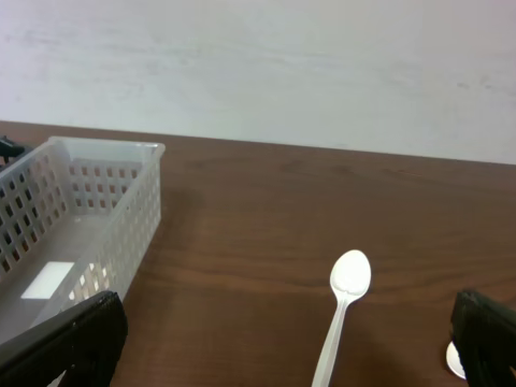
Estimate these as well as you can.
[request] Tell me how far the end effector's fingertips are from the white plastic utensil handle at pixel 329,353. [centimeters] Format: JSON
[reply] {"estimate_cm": 20.7}
